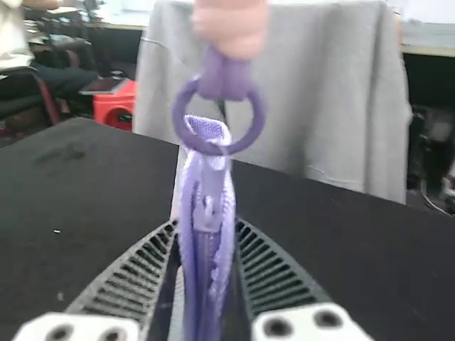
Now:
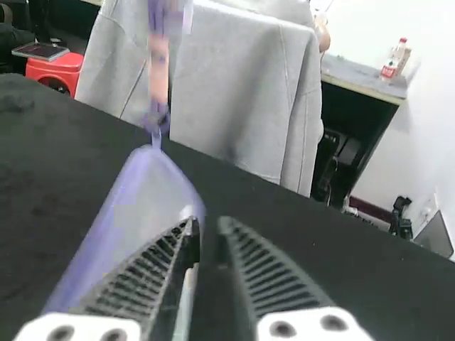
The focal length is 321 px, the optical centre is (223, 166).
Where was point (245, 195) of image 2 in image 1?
[327, 214]
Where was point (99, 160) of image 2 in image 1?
[161, 196]
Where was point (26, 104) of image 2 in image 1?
[86, 147]
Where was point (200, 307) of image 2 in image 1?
out of view
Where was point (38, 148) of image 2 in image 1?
[102, 192]
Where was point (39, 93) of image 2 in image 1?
[98, 133]
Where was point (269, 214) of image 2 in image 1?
[361, 236]
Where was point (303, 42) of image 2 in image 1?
[373, 17]
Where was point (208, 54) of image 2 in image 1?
[260, 55]
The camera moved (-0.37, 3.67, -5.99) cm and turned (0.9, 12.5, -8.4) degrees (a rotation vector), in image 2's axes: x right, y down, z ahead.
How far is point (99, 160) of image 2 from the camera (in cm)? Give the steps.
In image 1: (161, 196)
Lens distortion: small
Corrected for the turn = (161, 196) rotated by (-0.9, -12.5, 8.4) degrees = (79, 188)
Shift in y = 188 − 160 = 28 px
Pixels from centre = 188 − 166 = 22 px
Depth = (focal length × move down − pixels from centre × move ahead) / shift = (321 × 3.67 − 22 × (-5.99)) / 28 = (1178.07 − (-131.78)) / 28 = 1309.85 / 28 = 46.8 cm
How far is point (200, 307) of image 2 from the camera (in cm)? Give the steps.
In image 1: out of view, so can't triangulate
Estimated depth ≈ 32.3 cm
